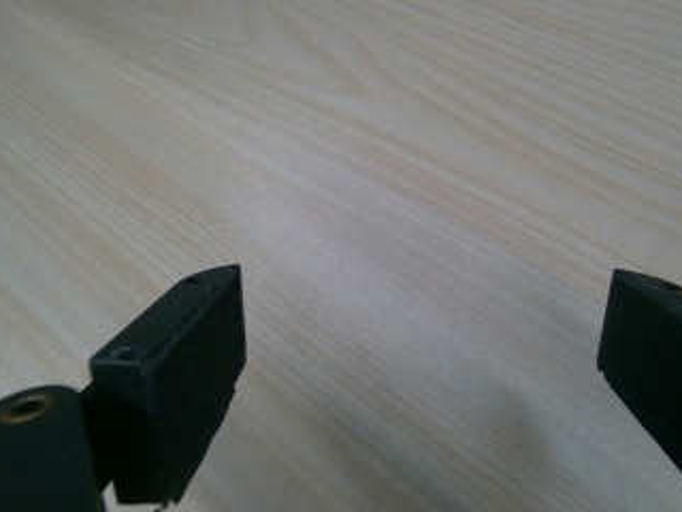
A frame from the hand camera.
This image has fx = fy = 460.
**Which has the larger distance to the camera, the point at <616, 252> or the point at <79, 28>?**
the point at <79, 28>

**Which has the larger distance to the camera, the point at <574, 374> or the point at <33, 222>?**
the point at <33, 222>

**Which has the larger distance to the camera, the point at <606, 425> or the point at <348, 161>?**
the point at <348, 161>

